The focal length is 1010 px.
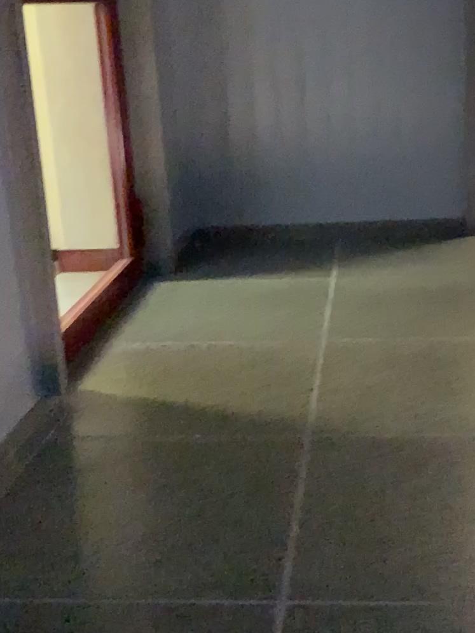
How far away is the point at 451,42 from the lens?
3.96 meters

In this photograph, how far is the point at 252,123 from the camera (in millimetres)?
4188

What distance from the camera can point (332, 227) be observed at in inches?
168

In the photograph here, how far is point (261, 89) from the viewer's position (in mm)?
4142

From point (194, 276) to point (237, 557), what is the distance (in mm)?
2056

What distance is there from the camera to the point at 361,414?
2.48 meters

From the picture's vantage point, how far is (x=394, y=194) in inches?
165

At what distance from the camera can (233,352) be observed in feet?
9.75

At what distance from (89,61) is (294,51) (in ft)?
2.85

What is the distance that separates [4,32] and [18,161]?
0.30 m

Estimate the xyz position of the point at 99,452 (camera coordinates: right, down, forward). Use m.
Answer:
(-0.32, 0.31, 2.37)

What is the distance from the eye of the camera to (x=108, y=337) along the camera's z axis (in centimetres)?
317

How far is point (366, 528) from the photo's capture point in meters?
1.96

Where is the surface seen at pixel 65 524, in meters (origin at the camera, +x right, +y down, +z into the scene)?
(-0.34, 0.41, 2.05)

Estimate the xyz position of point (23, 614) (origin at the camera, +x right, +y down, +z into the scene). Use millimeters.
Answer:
(-362, 504, 1750)
